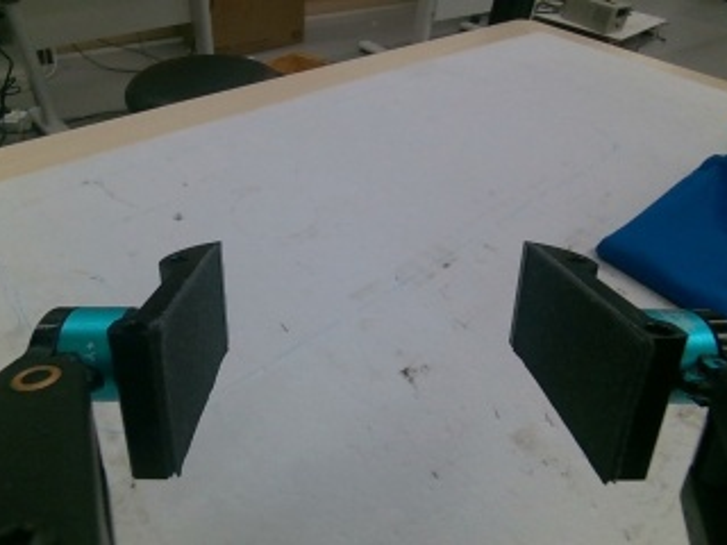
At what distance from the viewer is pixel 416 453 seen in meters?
0.19

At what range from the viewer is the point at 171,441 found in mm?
76

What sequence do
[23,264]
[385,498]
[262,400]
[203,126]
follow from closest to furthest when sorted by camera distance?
[385,498] < [262,400] < [23,264] < [203,126]

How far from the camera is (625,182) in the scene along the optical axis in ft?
1.15

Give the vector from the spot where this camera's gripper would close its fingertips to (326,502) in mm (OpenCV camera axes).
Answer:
(-15, 77, 56)

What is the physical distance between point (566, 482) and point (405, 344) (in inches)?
3.19

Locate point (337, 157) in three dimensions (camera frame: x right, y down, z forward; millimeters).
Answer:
(-18, -78, 337)

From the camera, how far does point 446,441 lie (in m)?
0.19

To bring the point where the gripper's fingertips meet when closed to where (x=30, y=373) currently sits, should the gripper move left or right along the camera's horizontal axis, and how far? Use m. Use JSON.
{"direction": "left", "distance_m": 0.048}

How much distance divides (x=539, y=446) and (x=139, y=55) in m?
2.34

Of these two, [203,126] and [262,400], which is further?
[203,126]

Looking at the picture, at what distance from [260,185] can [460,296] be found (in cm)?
14.1

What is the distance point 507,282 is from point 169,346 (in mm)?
214

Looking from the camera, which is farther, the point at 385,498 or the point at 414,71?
the point at 414,71

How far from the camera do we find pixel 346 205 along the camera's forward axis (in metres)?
0.30

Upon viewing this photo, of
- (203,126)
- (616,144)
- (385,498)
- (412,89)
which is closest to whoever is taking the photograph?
(385,498)

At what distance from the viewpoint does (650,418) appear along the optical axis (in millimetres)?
77

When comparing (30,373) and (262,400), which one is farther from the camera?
(262,400)

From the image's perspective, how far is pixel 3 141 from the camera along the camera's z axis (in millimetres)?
1477

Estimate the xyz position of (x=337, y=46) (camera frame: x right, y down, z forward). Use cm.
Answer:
(-12.7, -106.6, 231.6)

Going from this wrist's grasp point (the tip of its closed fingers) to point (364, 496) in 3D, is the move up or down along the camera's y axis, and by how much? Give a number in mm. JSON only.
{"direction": "down", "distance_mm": 76}

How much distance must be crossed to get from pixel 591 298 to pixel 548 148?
1.048ft

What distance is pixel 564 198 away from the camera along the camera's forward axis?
0.33m

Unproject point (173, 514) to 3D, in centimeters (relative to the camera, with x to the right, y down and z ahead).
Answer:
(-6.3, 8.1, 15.9)

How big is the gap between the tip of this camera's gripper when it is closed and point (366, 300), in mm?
129

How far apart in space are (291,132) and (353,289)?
0.16m

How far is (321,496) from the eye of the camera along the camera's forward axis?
0.557 feet
